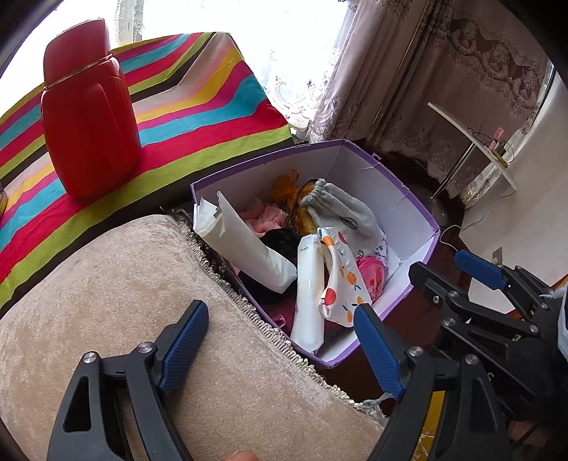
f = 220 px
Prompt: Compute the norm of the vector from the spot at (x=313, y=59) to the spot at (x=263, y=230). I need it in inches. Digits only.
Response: 44.6

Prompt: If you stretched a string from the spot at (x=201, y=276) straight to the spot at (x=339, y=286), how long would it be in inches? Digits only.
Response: 5.7

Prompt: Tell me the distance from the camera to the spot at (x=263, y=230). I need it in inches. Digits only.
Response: 11.7

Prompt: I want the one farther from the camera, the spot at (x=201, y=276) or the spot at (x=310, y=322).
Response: spot at (x=310, y=322)

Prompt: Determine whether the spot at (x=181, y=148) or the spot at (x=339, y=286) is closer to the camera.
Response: spot at (x=339, y=286)

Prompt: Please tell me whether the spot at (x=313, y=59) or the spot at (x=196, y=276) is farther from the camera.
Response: spot at (x=313, y=59)

